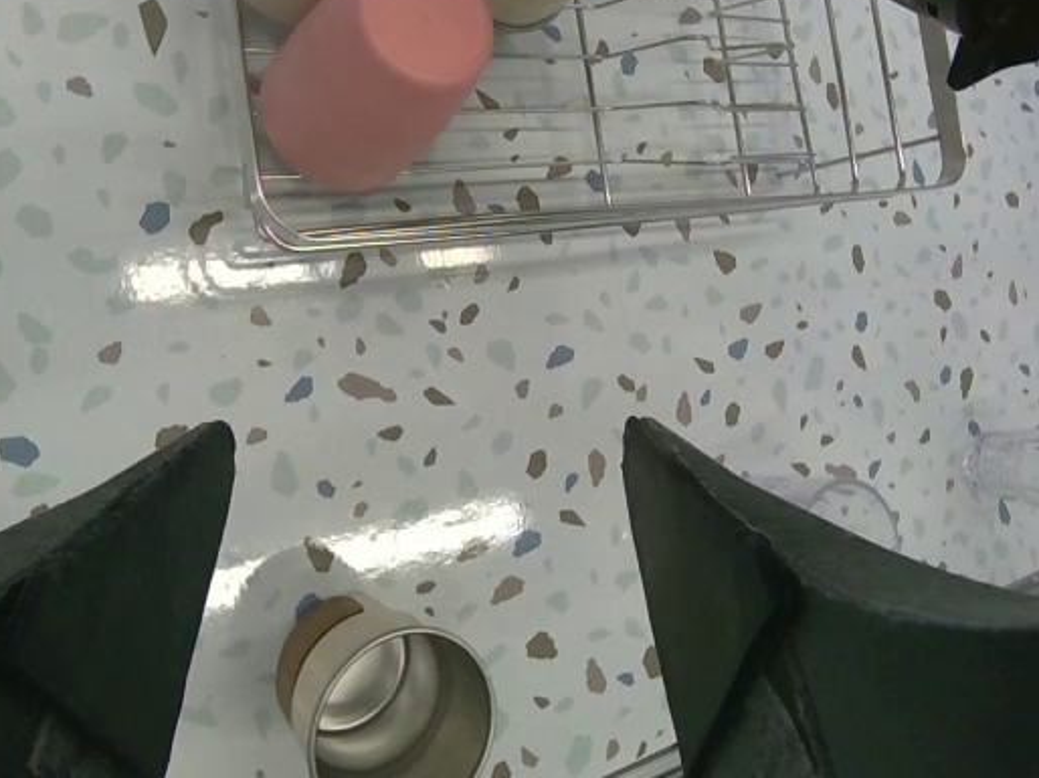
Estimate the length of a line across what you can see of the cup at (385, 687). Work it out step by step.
Actual span ~ 9.2 cm
Edge pixels: (277, 687), (490, 687)
Span in the image = 490 - 277 = 213 px
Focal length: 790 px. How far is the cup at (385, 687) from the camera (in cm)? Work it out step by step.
Depth = focal length * actual span / span in the image = 790 * 9.2 / 213 = 34.1 cm
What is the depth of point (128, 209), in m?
0.35
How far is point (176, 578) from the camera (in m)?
0.12
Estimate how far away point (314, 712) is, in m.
0.29
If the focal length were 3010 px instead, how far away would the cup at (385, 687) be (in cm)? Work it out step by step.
Depth = focal length * actual span / span in the image = 3010 * 9.2 / 213 = 130.0 cm
